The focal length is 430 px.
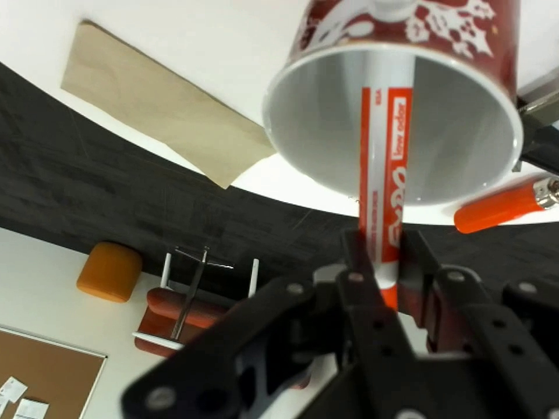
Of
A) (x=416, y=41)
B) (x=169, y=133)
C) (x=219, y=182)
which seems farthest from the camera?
(x=219, y=182)

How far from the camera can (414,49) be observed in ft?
0.378

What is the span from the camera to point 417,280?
0.469 feet

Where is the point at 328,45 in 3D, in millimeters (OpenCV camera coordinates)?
(15, -48, 125)

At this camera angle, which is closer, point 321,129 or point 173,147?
point 321,129

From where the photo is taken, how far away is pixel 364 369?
0.081 metres

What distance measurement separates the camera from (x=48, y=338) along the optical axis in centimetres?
447.4

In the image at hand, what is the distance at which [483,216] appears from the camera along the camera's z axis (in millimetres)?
335

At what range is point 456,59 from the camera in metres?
0.115

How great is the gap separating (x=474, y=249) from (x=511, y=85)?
7.971 ft

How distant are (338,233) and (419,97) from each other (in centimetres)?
241.4

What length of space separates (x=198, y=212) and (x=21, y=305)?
2809 millimetres

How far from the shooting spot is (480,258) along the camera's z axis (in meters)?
2.412

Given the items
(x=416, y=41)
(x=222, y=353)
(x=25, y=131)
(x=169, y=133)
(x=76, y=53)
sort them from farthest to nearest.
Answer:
(x=25, y=131)
(x=169, y=133)
(x=76, y=53)
(x=416, y=41)
(x=222, y=353)

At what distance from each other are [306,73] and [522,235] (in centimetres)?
221.4

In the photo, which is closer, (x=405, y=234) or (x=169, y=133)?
(x=405, y=234)

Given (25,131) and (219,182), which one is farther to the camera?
(25,131)

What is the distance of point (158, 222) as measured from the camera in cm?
332.7

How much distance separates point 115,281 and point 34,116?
8.541 ft

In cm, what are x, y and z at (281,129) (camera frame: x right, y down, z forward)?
(0.1, -3.2, 16.9)

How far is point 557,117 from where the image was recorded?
22.0 cm

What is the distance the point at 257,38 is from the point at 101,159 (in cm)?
242.8

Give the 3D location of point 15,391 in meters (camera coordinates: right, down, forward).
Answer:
(-2.555, 1.768, 4.283)
